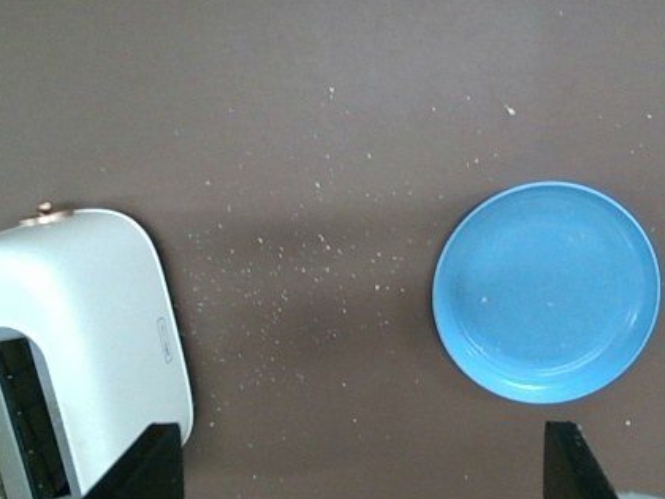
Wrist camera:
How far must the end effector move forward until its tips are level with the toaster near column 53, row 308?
8.5 inches
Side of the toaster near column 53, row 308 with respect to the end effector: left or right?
left
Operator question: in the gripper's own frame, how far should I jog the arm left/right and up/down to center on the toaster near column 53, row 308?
left 8.3 inches / down 0.9 inches
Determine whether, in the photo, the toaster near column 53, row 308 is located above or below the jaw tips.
above
